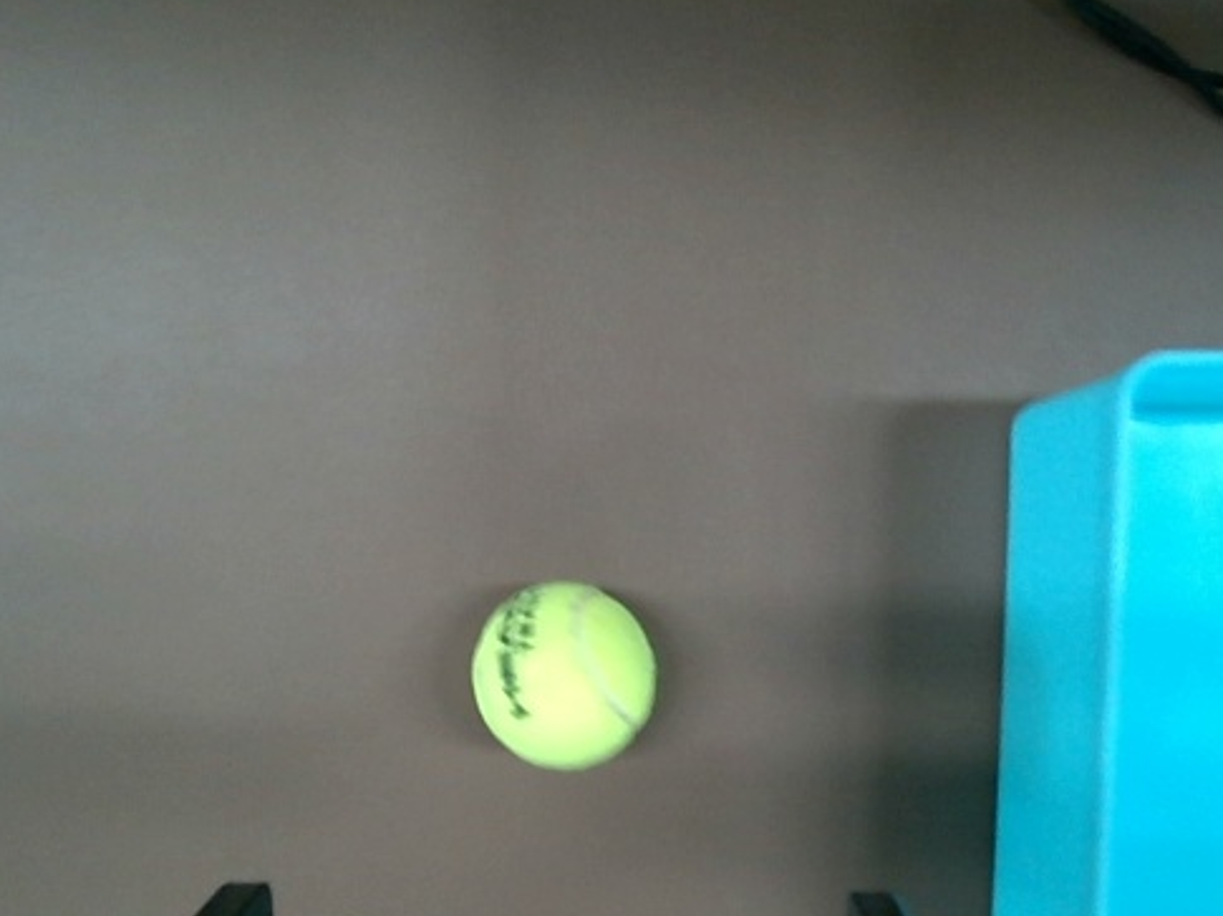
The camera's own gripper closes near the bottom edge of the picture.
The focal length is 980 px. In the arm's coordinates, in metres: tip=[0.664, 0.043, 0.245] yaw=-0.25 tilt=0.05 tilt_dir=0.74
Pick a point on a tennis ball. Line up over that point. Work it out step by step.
Tennis ball: at (561, 654)
Where the gripper would land: (582, 692)
Gap right in the image ≈ -0.006 m
Gap up in the image ≈ 0.013 m
Image right, in the arm's axes = (cos(yaw), sin(yaw)) = (cos(-0.25), sin(-0.25)) = (0.969, -0.247)
Image up, in the arm's axes = (-sin(yaw), cos(yaw)) = (0.247, 0.969)
Move = gap right × image right + gap up × image up = -0.006 × (0.969, -0.247) + 0.013 × (0.247, 0.969) = (-0.003, 0.014) m
Target = tip + move = (0.664, 0.043) + (-0.003, 0.014) = (0.661, 0.057) m
Length of the move = √((-0.003)² + 0.014²) = 0.014 m
Already lined up (within 0.02 m)? 0.014 < 0.02, so yes
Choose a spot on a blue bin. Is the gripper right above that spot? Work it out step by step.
Blue bin: at (1216, 816)
Where the gripper would land: (582, 692)
Gap right in the image ≈ 0.278 m
Gap up in the image ≈ -0.080 m
Image right, in the arm's axes = (cos(yaw), sin(yaw)) = (cos(-0.25), sin(-0.25)) = (0.969, -0.247)
Image up, in the arm's axes = (-sin(yaw), cos(yaw)) = (0.247, 0.969)
Move = gap right × image right + gap up × image up = 0.278 × (0.969, -0.247) + (-0.080) × (0.247, 0.969) = (0.250, -0.146) m
Target = tip + move = (0.664, 0.043) + (0.250, -0.146) = (0.914, -0.103) m
Length of the move = √(0.250² + (-0.146)²) = 0.290 m
Lined up (within 0.02 m)? 0.290 ≥ 0.02, so no
